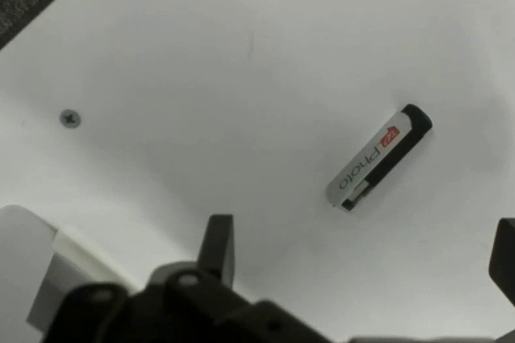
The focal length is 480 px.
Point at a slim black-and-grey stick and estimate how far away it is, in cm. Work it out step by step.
Position in the image: (379, 158)
Edge pixels: (333, 204), (422, 110)
Size in the image = sqrt((422 - 333)^2 + (204 - 110)^2) = 129 px
Actual size: about 5.7 cm
Distance = focal length * actual size / size in the image = 480 * 5.7 / 129 = 21.2 cm
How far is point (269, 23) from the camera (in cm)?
18.5
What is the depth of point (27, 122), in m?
0.193
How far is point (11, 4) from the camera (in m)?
0.874
